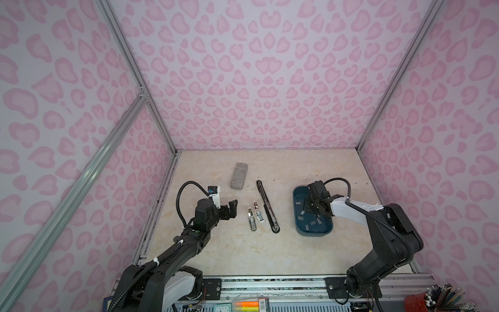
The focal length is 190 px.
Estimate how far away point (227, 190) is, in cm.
104.3
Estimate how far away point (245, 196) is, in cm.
102.2
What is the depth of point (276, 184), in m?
1.064
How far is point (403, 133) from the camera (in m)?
0.917
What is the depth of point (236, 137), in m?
1.197
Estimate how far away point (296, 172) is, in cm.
112.5
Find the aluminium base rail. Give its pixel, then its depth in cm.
(393, 286), 76.0 cm
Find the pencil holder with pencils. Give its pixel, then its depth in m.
(441, 297), 0.624 m
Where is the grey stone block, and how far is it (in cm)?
(237, 180), 105.0 cm
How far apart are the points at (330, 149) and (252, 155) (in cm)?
50.1
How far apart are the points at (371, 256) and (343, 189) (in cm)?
52.4
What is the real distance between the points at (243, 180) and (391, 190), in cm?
77.4
